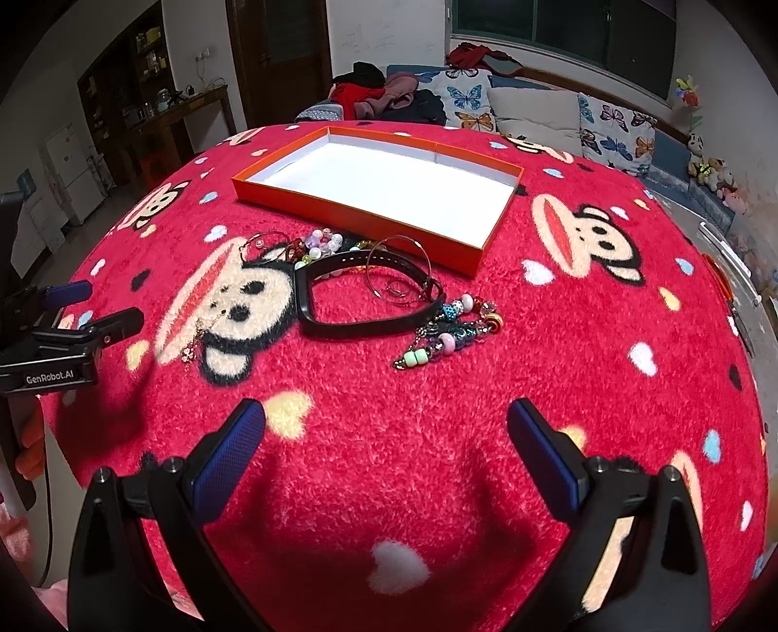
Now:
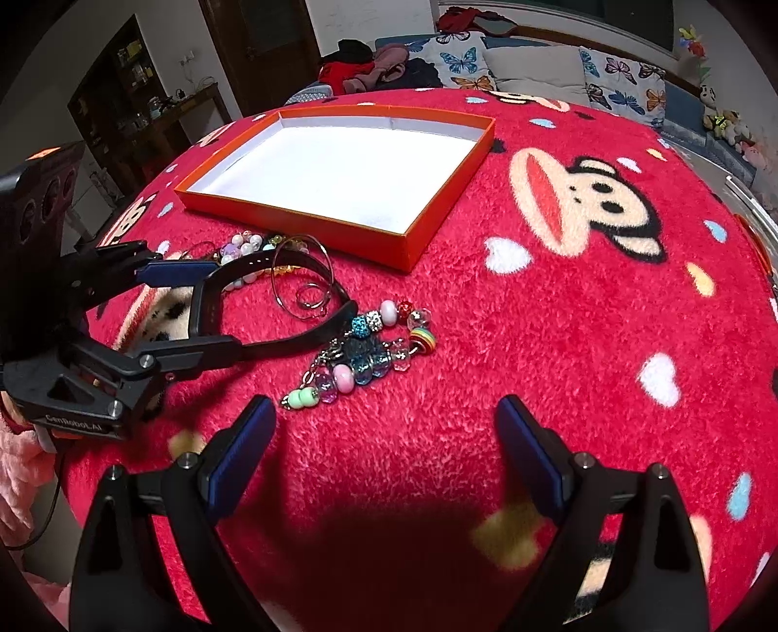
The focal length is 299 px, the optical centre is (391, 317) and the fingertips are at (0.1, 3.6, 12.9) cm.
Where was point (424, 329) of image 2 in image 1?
[495, 314]
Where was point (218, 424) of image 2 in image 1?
[325, 383]
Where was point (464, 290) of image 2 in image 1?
[513, 293]
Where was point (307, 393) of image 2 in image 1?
[421, 353]
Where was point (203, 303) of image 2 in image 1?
[307, 287]
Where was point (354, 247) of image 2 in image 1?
[433, 253]
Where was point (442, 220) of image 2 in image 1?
[491, 243]
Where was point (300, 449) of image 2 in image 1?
[415, 397]
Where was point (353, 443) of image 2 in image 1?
[457, 389]
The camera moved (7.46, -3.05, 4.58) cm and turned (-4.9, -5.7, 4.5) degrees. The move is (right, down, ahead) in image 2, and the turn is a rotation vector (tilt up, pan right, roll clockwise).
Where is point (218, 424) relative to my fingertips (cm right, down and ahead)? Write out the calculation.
Match in image 1: (325, 383)
Lens distortion: too large to triangulate
Depth ≈ 13.3 cm
Right of the camera ≈ -9.3 cm
Down from the camera ≈ 5.8 cm
From the fingertips = (right, down, depth) - fingertips = (-9.3, 5.8, 13.3) - (0.1, 3.6, 12.9) = (-9.4, 2.2, 0.4) cm
If I closed now, would that point be between the fingertips? no
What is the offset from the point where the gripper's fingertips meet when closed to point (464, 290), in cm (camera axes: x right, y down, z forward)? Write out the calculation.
Match in image 1: (513, 293)
Lens distortion: too large to triangulate
Depth ≈ 16.0 cm
Right of the camera = (x - centre x) · depth / focal length = (464 - 391) · 16.0 / 299 = 3.9 cm
Down from the camera = (y - centre y) · depth / focal length = (290 - 317) · 16.0 / 299 = -1.4 cm
From the fingertips = (right, down, depth) - fingertips = (3.9, -1.4, 16.0) - (0.1, 3.6, 12.9) = (3.8, -5.0, 3.1) cm
If I closed now, would that point be between the fingertips? no
